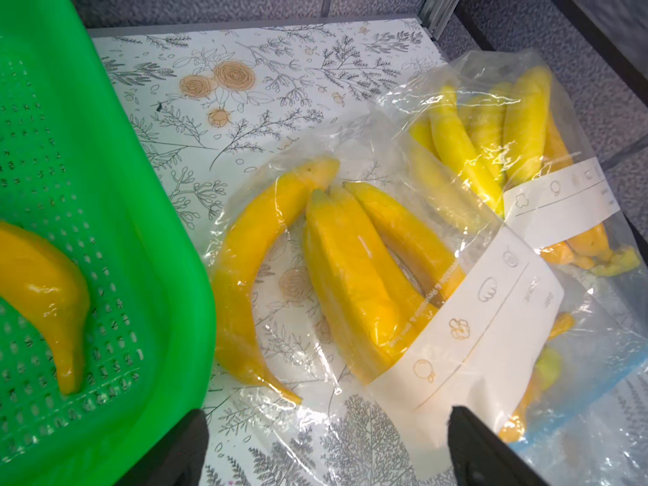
1. Which way and how far, on each of its three axes, should the hand travel to reach the bagged banana located at (487, 110), in metres? Leave out the unit. Use signs: + is left and down and forward.
(-0.147, -0.079, 0.226)
2. Which vertical adjustment, up or down in the camera picture, aims the jaws straight at the green basket located at (22, 142)?
up
3. How far across, left or right, is the green basket located at (22, 142) from the jaws, in metres? Leave out the unit. Positive means left.
0.215
